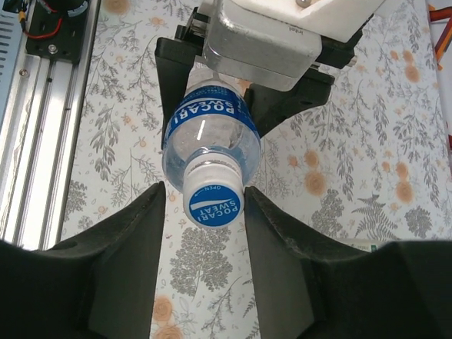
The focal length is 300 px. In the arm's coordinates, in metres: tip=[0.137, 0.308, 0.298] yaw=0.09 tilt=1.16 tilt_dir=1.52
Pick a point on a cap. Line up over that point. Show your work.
Cap: pixel (213, 201)
Where the gripper would land: (203, 192)
Error right in the picture ≈ 0.003 m
Error up in the picture ≈ -0.005 m
Picture right, in the arm's axes = (cos(yaw), sin(yaw)) = (cos(0.09), sin(0.09)) = (0.996, 0.090)
Picture up, in the arm's axes = (-sin(yaw), cos(yaw)) = (-0.090, 0.996)
Move = error right × picture right + error up × picture up = 0.003 × (0.996, 0.090) + (-0.005) × (-0.090, 0.996) = (0.003, -0.005) m
Target = tip + move = (0.137, 0.308) + (0.003, -0.005) = (0.140, 0.303) m
Length of the move = √(0.003² + (-0.005)²) = 0.006 m
Lined up before moving (within 0.02 m)? 0.006 < 0.02, so yes
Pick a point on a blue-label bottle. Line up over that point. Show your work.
Blue-label bottle: pixel (210, 127)
Where the gripper would land: (203, 192)
Error right in the picture ≈ 0.008 m
Error up in the picture ≈ 0.039 m
Picture right, in the arm's axes = (cos(yaw), sin(yaw)) = (cos(0.09), sin(0.09)) = (0.996, 0.090)
Picture up, in the arm's axes = (-sin(yaw), cos(yaw)) = (-0.090, 0.996)
Move = error right × picture right + error up × picture up = 0.008 × (0.996, 0.090) + 0.039 × (-0.090, 0.996) = (0.004, 0.040) m
Target = tip + move = (0.137, 0.308) + (0.004, 0.040) = (0.141, 0.348) m
Length of the move = √(0.004² + 0.040²) = 0.040 m
Lined up before moving (within 0.02 m)? 0.040 ≥ 0.02, so no
